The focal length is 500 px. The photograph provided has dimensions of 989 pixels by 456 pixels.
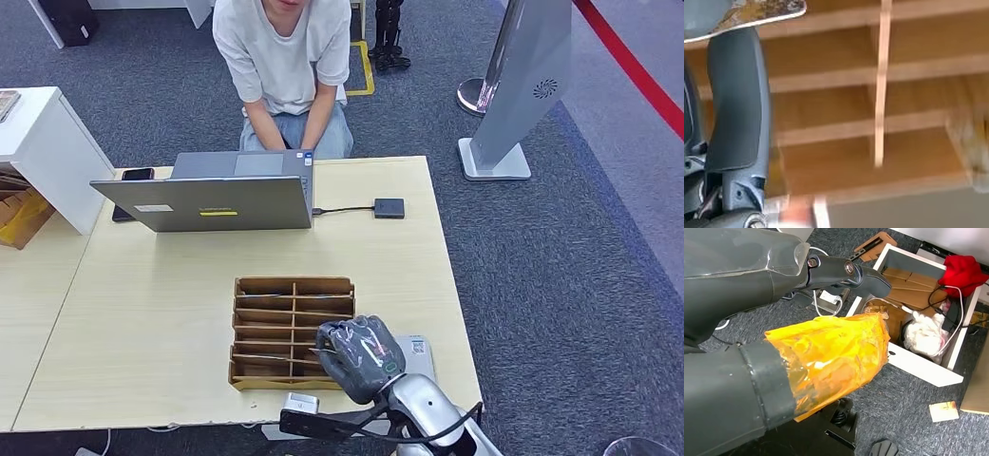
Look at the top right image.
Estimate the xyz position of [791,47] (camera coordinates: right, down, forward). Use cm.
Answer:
(-1.7, -2.5, 18.9)

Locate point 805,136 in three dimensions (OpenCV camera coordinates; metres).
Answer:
(-0.013, 0.009, 0.205)

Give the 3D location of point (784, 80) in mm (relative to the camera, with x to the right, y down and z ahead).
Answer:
(-19, -12, 184)

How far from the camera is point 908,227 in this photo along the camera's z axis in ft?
1.209

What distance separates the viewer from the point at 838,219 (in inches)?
14.64

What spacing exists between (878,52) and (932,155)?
0.203 ft

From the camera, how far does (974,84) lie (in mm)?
213

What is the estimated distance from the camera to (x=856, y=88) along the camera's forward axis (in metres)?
0.210

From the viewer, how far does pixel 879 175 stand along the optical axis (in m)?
0.223

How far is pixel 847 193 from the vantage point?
0.724 ft

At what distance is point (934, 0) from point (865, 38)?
0.094 feet

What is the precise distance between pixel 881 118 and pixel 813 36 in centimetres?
4.2

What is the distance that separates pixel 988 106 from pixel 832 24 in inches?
2.93

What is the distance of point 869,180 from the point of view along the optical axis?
0.730 feet

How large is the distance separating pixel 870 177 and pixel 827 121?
3.5 cm

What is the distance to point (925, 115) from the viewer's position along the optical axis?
0.208 m

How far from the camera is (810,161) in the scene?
22.4 centimetres
